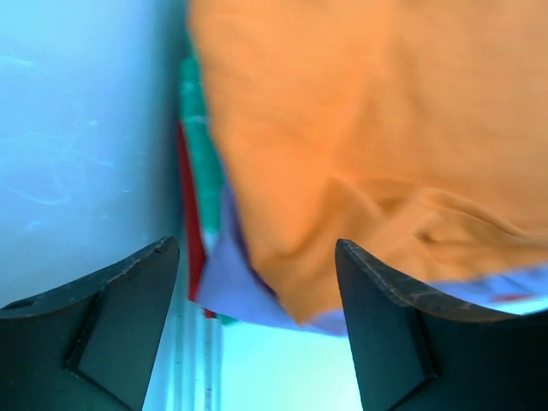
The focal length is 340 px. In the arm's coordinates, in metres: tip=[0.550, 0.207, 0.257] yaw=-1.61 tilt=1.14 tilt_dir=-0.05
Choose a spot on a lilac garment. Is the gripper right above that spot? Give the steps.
Lilac garment: pixel (233, 291)
Going straight down, the gripper lands at: (256, 263)
Offset right in the image ≈ -0.016 m
Offset up in the image ≈ -0.018 m
Image right, in the arm's axes = (cos(yaw), sin(yaw)) = (cos(-1.61), sin(-1.61)) = (-0.039, -0.999)
Image up, in the arm's axes = (-sin(yaw), cos(yaw)) = (0.999, -0.039)
Move = offset right × image right + offset up × image up = -0.016 × (-0.039, -0.999) + (-0.018) × (0.999, -0.039) = (-0.017, 0.017) m
New position = tip + move = (0.550, 0.207) + (-0.017, 0.017) = (0.533, 0.224) m
Distance to move = √((-0.017)² + 0.017²) = 0.024 m
Lined up (within 0.02 m)? 0.024 ≥ 0.02, so no
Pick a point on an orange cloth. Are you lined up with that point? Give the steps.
Orange cloth: pixel (381, 124)
Going straight down, the gripper lands at: (256, 263)
Offset right in the image ≈ 0.096 m
Offset up in the image ≈ 0.109 m
Image right, in the arm's axes = (cos(yaw), sin(yaw)) = (cos(-1.61), sin(-1.61)) = (-0.039, -0.999)
Image up, in the arm's axes = (-sin(yaw), cos(yaw)) = (0.999, -0.039)
Move = offset right × image right + offset up × image up = 0.096 × (-0.039, -0.999) + 0.109 × (0.999, -0.039) = (0.105, -0.100) m
New position = tip + move = (0.550, 0.207) + (0.105, -0.100) = (0.655, 0.107) m
Distance to move = √(0.105² + (-0.100)²) = 0.145 m
Lined up (within 0.02 m)? 0.145 ≥ 0.02, so no
